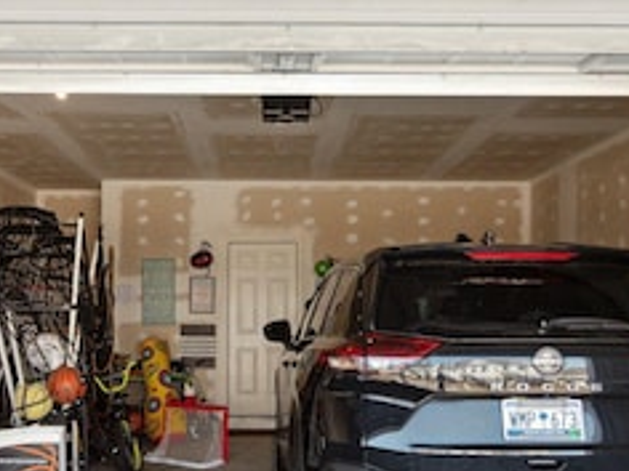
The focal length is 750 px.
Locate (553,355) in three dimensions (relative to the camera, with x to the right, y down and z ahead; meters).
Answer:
(0.82, 0.43, 2.60)

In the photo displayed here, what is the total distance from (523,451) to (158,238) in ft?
21.2

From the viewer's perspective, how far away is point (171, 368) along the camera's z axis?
7.08 meters

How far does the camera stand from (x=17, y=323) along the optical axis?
499 cm

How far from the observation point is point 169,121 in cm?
601

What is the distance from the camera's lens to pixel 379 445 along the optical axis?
257 cm

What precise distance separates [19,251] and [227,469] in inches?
95.9

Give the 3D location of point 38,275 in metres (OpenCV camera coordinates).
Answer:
(-2.13, 0.33, 5.67)

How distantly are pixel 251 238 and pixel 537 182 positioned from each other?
10.3ft

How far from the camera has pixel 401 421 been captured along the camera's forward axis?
256cm

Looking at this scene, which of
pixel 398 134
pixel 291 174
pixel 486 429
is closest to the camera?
pixel 486 429

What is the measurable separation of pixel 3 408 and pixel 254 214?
4092 mm

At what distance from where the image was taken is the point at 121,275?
331 inches

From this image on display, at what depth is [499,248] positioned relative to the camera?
9.26 feet

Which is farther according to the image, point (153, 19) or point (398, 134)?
point (398, 134)

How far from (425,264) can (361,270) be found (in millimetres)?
401

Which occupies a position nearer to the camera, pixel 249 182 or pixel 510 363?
pixel 510 363

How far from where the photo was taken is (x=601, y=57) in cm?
338

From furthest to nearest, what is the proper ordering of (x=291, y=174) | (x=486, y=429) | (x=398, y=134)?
(x=291, y=174), (x=398, y=134), (x=486, y=429)

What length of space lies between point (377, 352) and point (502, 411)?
1.55ft

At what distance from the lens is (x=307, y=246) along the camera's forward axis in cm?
854

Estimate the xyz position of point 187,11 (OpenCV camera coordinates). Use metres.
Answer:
(-0.45, -0.77, 2.76)

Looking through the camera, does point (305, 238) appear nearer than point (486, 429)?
No
